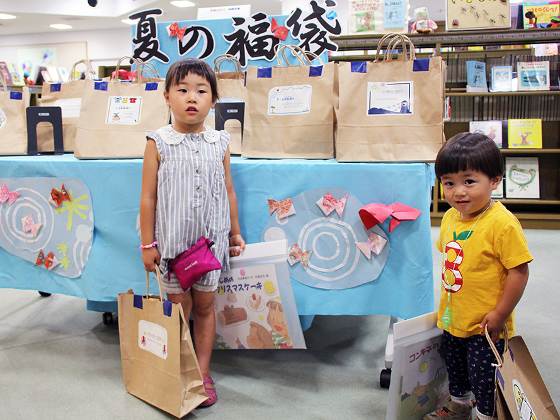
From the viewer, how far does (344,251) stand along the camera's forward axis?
4.81 ft

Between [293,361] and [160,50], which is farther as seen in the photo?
[160,50]

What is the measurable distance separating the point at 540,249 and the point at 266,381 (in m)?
2.51

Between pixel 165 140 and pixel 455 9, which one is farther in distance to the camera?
pixel 455 9

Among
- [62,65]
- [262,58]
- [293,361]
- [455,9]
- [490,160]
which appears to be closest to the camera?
[490,160]

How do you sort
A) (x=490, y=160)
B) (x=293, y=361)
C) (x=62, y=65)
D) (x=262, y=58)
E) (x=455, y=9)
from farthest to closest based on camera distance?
(x=62, y=65)
(x=455, y=9)
(x=262, y=58)
(x=293, y=361)
(x=490, y=160)

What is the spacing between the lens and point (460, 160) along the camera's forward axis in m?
1.07

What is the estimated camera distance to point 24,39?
1092 centimetres

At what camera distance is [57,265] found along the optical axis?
1.73 m

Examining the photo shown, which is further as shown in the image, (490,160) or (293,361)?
(293,361)

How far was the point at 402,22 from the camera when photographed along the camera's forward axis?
3.78m

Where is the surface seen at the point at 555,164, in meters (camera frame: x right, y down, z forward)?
(2.37, -0.39, 3.95)

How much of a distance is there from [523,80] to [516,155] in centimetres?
65

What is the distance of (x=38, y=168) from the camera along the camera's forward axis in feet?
5.58

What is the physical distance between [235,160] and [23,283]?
1023mm

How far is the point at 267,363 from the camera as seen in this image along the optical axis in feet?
5.40

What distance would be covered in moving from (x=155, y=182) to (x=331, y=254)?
23.7 inches

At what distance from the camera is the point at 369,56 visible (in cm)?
408

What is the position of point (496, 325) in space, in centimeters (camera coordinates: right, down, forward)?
(50, 27, 106)

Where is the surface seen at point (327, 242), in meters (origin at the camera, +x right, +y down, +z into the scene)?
(0.16, 0.11, 1.48)

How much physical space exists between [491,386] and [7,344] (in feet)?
5.76

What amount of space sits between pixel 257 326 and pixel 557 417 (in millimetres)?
870

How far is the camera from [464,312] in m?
1.11
